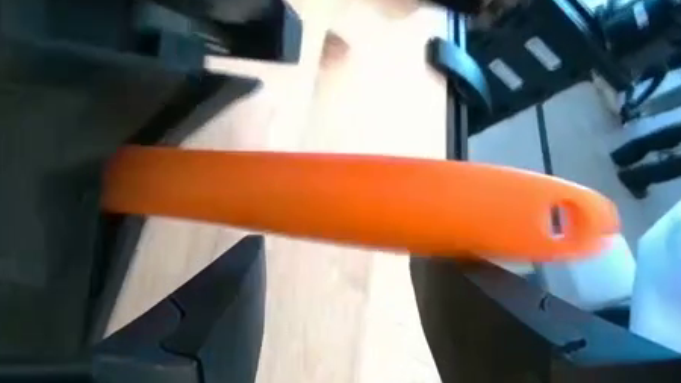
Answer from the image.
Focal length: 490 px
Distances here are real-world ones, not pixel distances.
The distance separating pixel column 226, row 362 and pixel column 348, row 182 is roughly 3.6 cm.
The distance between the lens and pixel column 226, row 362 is 7.0 cm.
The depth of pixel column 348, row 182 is 8.8 cm.
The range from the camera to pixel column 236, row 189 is 8.9 cm.
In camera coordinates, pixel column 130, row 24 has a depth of 7.2 cm.
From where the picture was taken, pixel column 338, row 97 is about 23.0 cm away.
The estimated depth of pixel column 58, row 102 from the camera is 7.0 cm.
